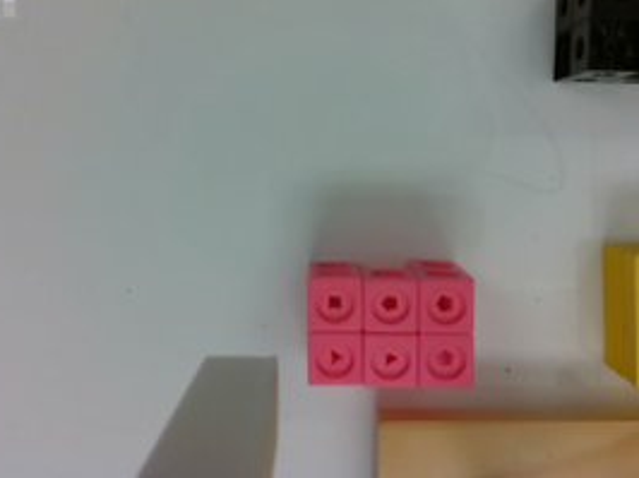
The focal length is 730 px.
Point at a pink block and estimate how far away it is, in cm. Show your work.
Pixel: (448, 354)
Edge pixels: (421, 360), (474, 360)
Size in pixels = 474 - 421 = 53 px
Actual size ≈ 1.9 cm
Distance = focal length * actual size / size in pixels = 730 * 1.9 / 53 = 26.2 cm
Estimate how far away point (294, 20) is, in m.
0.29
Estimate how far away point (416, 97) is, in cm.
29.6
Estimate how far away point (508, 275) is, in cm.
29.9
